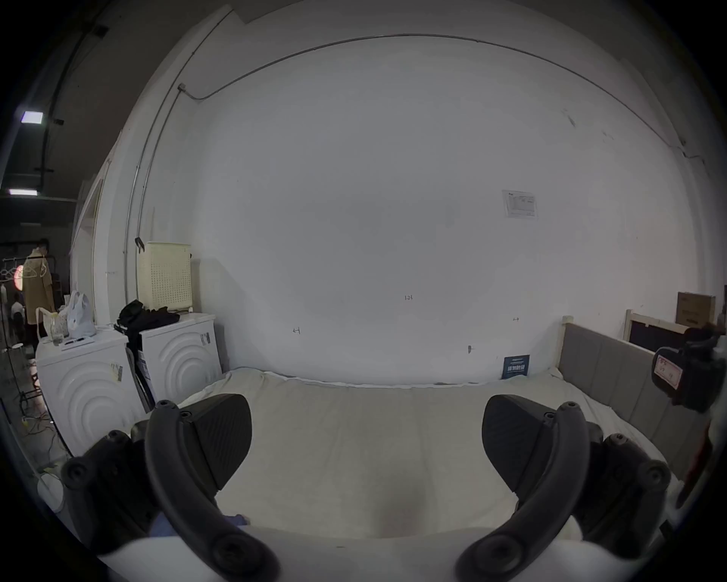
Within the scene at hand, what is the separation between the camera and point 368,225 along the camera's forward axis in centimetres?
108.5

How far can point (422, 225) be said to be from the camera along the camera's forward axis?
1.039m

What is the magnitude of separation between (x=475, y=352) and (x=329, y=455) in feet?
2.873

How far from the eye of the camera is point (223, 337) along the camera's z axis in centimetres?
132.4

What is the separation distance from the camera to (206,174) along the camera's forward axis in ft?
4.188

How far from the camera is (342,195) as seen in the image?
109.6cm

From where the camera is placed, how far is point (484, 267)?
3.270ft

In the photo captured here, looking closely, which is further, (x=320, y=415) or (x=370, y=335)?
(x=370, y=335)

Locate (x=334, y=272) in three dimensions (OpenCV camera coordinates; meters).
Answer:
(-0.158, -0.103, 1.136)

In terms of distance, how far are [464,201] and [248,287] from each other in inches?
53.89

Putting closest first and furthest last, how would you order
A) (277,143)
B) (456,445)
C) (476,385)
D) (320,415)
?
(456,445), (320,415), (476,385), (277,143)

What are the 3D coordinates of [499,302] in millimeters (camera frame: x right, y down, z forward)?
(715, 56, 992)

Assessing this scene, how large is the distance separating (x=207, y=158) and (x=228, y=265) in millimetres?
1028

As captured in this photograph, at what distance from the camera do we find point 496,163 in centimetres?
92.9

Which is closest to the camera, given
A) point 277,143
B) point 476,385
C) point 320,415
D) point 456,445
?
point 456,445

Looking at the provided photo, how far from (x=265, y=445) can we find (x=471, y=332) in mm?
1058

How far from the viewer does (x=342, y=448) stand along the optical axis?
0.588m

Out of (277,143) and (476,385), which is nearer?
(476,385)

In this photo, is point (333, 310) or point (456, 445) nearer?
point (456, 445)

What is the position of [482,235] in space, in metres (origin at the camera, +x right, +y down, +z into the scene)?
(0.616, -0.293, 0.987)

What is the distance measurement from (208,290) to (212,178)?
2.878 ft

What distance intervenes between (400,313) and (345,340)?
331 mm

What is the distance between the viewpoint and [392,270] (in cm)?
108.1
